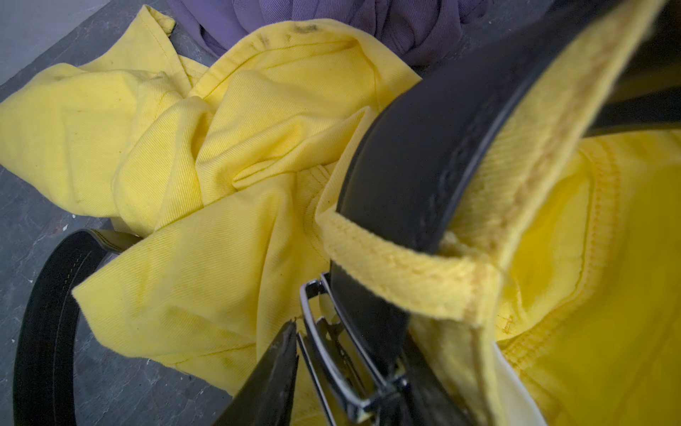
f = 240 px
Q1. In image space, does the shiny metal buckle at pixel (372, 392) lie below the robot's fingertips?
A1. yes

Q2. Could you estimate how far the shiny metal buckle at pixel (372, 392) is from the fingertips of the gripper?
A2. about 3.2 centimetres

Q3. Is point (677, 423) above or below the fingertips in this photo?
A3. below

